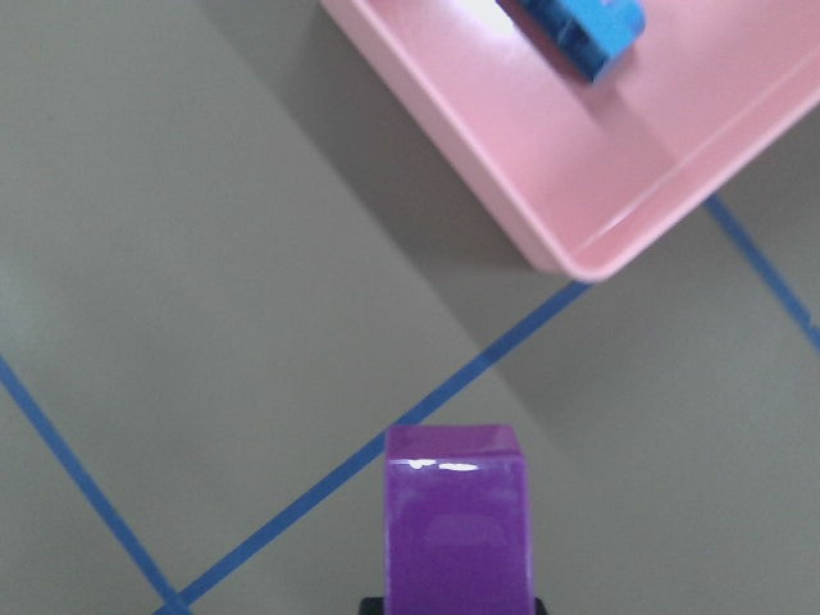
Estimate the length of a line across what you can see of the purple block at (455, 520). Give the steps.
Real span ≈ 2.9 cm
Endpoints: (386, 520), (528, 520)
Apparent span = 528 - 386 = 142 px
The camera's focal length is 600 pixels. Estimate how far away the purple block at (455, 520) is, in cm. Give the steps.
Distance from the camera = focal length · real span / apparent span = 600 · 2.9 / 142 = 12.3 cm
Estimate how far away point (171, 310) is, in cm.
36.9
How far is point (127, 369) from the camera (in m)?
0.370
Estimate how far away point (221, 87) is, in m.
0.368
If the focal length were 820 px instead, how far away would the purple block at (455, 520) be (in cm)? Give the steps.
Distance from the camera = focal length · real span / apparent span = 820 · 2.9 / 142 = 16.7 cm
